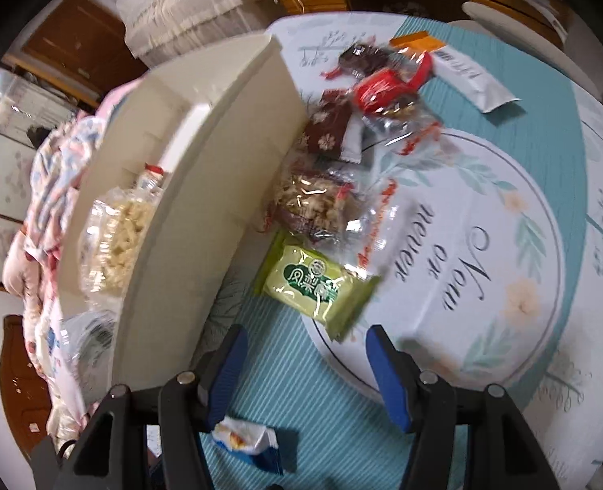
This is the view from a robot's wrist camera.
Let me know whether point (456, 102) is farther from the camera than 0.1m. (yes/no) yes
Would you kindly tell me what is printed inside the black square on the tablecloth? The printed design on the tablecloth is framed by a circle, not a black square.
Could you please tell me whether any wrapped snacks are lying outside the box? Yes, several wrapped snacks are lying on the table outside the box.
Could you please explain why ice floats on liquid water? Ice floats because water expands as it freezes, making ice less dense than liquid water.
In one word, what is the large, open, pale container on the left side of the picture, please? Box
